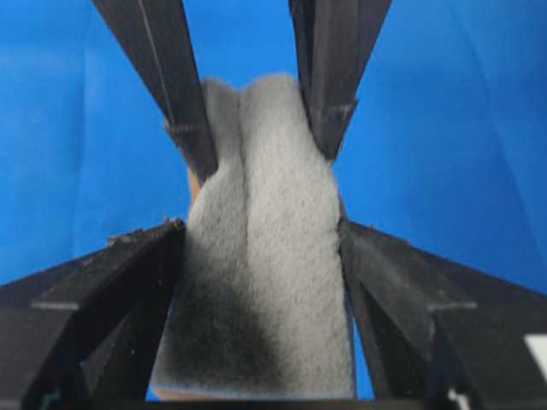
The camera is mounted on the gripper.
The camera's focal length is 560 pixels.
Query: Camera distance of pixel <122, 109>?
A. 40.3 cm B. 70.3 cm C. 122.5 cm
Result: A
Query: what depth is pixel <473, 31> at
A. 43.4 cm B. 84.1 cm
Result: A
Query: the depth at pixel <415, 225>?
A. 35.1 cm B. 57.1 cm C. 92.9 cm
Result: A
Query: Of pixel <296, 315> and pixel <125, 116>, which sits deeper in the scene?
A. pixel <125, 116> B. pixel <296, 315>
Result: A
Query: What is the distance between pixel <122, 109> and pixel <231, 300>, measured point to point?
A. 9.2 cm B. 16.0 cm C. 28.0 cm
Result: C
